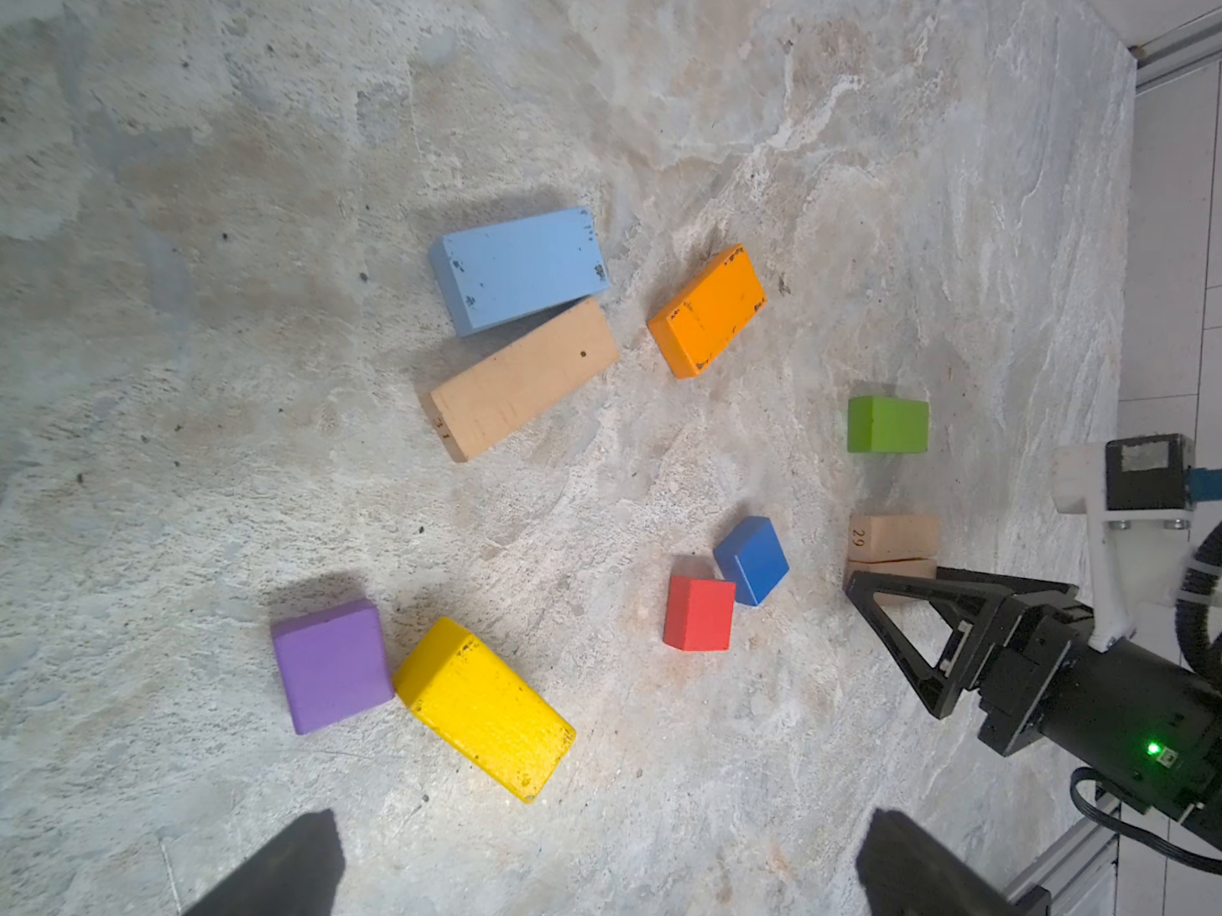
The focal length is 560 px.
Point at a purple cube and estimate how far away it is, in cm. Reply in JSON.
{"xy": [333, 664], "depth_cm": 17.1}
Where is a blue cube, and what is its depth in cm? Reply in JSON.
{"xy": [750, 559], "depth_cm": 26.9}
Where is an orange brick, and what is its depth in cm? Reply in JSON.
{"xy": [706, 312], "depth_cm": 24.5}
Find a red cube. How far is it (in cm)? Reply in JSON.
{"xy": [698, 614], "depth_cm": 25.2}
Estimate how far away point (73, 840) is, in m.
0.152
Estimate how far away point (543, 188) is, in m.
0.216
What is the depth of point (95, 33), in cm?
14.6
